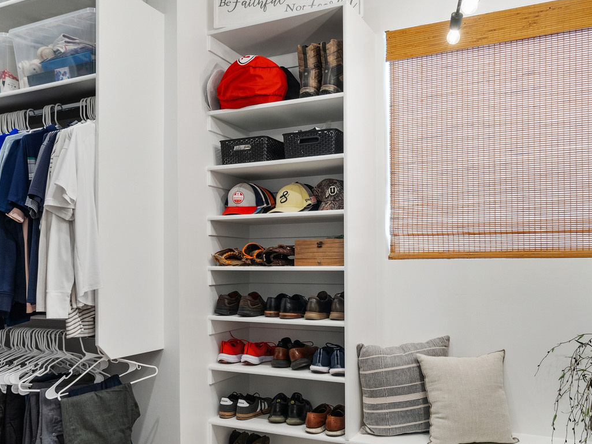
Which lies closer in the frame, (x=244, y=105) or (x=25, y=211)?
(x=25, y=211)

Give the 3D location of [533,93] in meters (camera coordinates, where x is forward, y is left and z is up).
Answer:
(2.40, -1.10, 0.58)

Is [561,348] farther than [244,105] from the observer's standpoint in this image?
No

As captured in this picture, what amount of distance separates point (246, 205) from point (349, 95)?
2.45 ft

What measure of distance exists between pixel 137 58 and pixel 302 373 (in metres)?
1.62

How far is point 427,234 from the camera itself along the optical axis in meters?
2.58

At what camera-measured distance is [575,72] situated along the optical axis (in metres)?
2.34

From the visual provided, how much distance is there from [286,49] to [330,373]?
179 cm

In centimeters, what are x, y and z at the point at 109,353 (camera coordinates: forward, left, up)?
(219, 77, -55)

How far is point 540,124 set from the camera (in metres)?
2.38

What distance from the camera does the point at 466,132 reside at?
8.30 ft

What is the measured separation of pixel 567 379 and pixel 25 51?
290 cm

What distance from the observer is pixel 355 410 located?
2.36 metres

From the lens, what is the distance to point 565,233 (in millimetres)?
2294

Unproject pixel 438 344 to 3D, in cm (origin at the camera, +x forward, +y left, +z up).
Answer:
(242, -69, -59)

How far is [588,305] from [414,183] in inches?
39.0

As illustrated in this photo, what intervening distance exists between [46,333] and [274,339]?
1.14 metres

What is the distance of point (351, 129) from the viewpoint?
2.46 meters

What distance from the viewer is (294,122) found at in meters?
2.94

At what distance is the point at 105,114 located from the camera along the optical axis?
2.28 m
